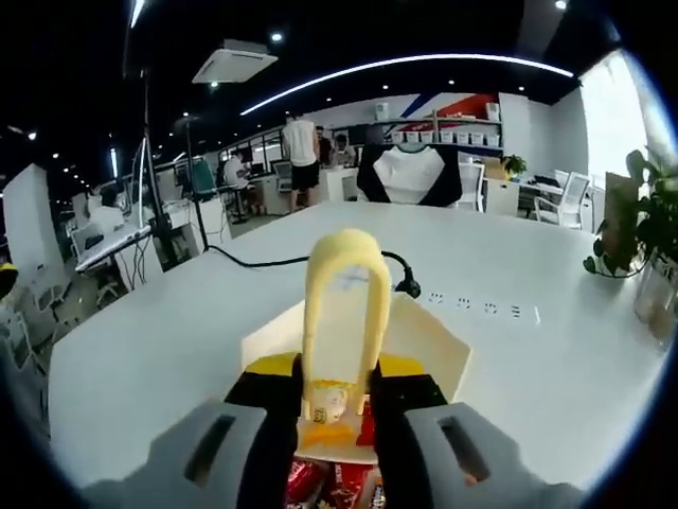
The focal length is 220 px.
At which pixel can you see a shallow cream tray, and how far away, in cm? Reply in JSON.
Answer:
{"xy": [433, 349], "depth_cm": 18.8}

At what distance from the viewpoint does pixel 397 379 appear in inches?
2.98

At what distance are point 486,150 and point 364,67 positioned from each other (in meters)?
2.679

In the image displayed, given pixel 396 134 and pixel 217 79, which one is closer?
pixel 217 79

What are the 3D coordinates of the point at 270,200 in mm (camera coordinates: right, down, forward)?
(-1259, -999, 4095)

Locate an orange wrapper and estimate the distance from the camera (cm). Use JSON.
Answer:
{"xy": [328, 433], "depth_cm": 11.9}

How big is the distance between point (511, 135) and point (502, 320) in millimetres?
4615

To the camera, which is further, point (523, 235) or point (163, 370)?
point (523, 235)

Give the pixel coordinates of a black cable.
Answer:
(286, 260)

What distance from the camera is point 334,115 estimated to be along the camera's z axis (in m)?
4.878

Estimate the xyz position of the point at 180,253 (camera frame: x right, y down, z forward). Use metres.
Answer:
(-1.744, 0.013, 2.066)

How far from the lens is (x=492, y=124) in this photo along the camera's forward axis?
3023mm

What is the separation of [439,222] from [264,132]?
5.837 meters

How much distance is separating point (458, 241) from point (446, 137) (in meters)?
4.344

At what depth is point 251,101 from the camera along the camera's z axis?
3835 millimetres

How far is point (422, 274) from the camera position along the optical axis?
352mm

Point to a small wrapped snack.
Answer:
(332,404)

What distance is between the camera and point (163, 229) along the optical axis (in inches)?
22.86

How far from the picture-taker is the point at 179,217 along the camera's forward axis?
1568 mm

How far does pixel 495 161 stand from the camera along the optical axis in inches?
75.17

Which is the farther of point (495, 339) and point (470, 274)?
point (470, 274)
